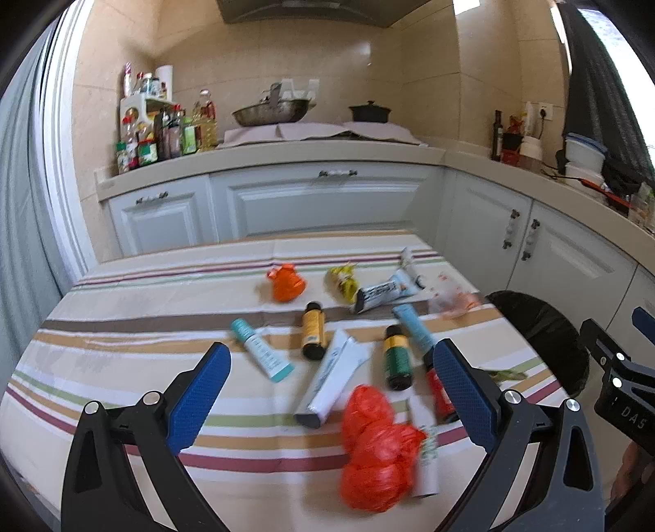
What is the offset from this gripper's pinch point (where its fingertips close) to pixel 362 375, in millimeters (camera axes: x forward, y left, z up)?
(88, -29, -59)

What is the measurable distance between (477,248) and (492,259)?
78 millimetres

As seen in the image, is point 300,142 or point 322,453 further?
point 300,142

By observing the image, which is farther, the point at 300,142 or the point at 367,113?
the point at 367,113

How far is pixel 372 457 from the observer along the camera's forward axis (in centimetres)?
11.6

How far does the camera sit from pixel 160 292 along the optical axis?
1.061 ft

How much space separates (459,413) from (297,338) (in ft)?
0.665

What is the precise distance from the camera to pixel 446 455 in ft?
0.469

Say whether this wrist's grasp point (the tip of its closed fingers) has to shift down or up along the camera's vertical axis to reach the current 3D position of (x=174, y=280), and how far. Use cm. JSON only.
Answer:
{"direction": "up", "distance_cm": 2.5}

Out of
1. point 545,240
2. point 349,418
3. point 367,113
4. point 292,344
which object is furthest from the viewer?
point 367,113

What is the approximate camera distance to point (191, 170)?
608 millimetres

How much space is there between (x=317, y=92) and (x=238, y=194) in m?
0.779

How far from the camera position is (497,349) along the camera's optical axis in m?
0.232

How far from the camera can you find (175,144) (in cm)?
63.2

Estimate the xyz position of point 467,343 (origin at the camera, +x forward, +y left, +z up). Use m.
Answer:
(0.246, -0.154, -0.077)

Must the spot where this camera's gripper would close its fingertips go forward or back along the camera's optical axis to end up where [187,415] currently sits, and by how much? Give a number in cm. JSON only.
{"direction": "back", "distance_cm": 6.5}

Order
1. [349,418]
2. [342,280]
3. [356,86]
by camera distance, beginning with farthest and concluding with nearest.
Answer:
[356,86], [342,280], [349,418]

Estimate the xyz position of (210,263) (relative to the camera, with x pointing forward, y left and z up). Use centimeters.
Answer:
(40.2, 21.1, 2.0)

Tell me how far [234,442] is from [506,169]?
78.6cm

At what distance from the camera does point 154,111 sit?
0.714 meters

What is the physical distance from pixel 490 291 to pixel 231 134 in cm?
103.0

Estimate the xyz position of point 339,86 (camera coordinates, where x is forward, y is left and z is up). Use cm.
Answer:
(102.9, -4.1, 97.6)

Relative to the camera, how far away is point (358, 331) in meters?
0.269

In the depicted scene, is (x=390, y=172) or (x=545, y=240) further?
(x=390, y=172)

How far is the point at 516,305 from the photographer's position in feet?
1.424

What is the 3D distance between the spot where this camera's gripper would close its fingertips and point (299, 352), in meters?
0.125

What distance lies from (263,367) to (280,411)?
4.8cm
